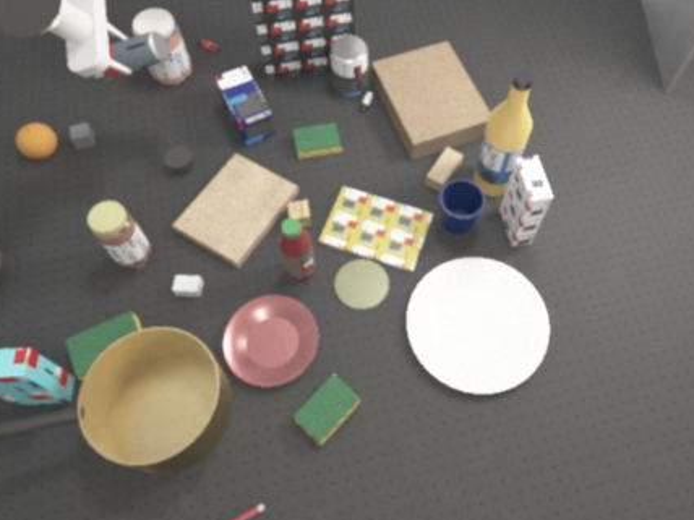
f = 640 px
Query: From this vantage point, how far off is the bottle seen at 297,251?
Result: Approx. 41.6 in
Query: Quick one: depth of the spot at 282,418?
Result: Approx. 41.8 in
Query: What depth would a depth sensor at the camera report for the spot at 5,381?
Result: Approx. 38.1 in
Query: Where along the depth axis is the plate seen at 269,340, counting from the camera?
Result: Approx. 43.8 in
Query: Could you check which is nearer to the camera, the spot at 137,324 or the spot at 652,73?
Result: The spot at 137,324
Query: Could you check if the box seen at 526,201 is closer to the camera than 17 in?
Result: No
